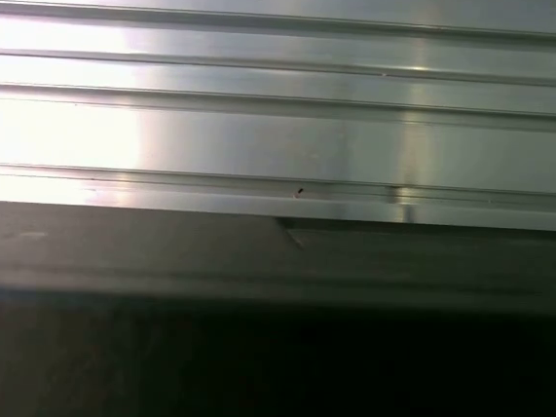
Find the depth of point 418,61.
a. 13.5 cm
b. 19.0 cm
b

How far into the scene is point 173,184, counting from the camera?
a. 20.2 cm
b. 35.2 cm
a

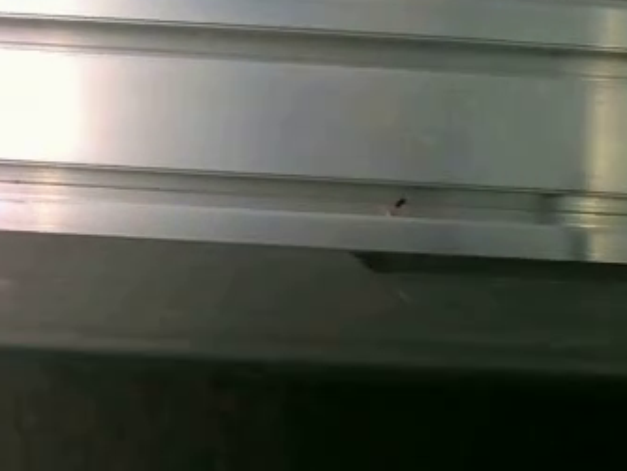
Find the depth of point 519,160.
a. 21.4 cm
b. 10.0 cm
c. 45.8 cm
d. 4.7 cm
a

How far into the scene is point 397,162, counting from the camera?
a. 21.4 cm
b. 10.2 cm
a

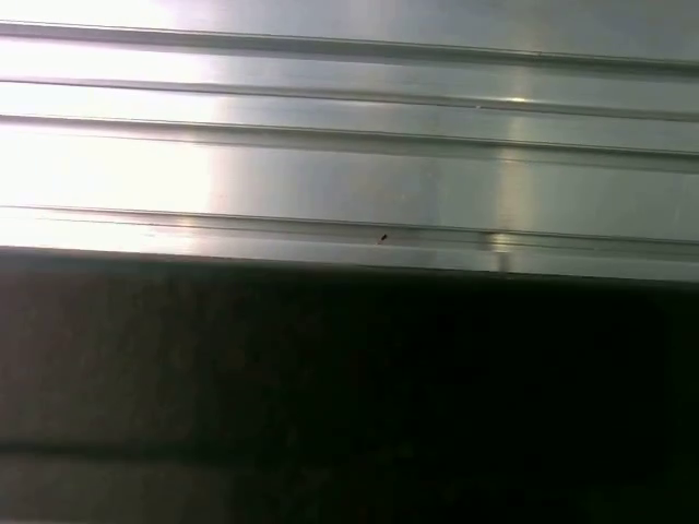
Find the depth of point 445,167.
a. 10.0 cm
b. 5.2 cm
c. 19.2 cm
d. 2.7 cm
c

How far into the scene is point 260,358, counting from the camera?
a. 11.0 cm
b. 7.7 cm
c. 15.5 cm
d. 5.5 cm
c

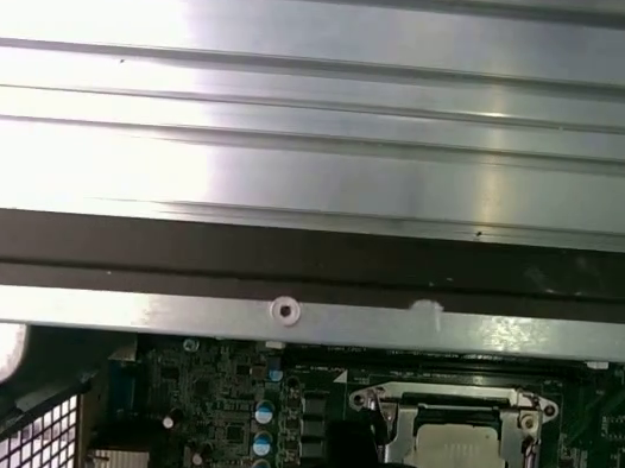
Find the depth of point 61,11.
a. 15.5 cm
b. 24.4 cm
b

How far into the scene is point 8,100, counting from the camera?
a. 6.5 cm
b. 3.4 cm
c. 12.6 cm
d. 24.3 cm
d

